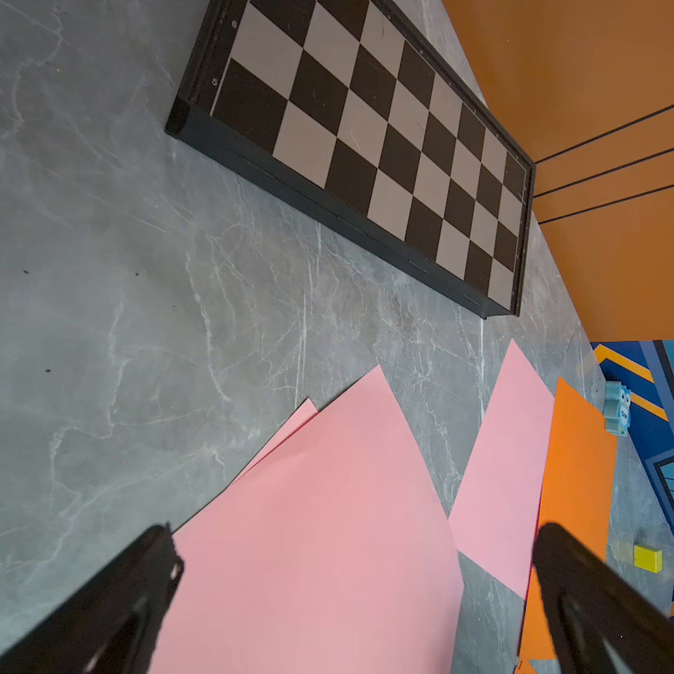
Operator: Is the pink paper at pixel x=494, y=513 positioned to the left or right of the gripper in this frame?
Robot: Right
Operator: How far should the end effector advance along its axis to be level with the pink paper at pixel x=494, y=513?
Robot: 0.203m
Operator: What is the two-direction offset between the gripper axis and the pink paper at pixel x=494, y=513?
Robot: 0.140m right, then 0.241m down
